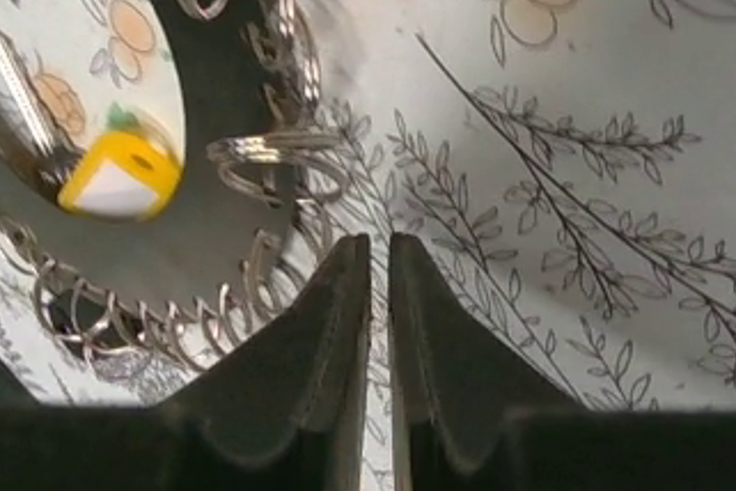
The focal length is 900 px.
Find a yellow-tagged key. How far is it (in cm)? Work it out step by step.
Pixel: (127, 177)
Edges: (84, 159), (159, 207)
Size in the image = √((159 - 84)² + (207 - 159)²) = 89 px
True size ≈ 2.1 cm
Distance from the camera = focal length · true size / size in the image = 900 · 2.1 / 89 = 21.2 cm
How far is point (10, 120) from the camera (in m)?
0.23
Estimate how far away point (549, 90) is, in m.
0.13
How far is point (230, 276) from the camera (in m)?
0.19
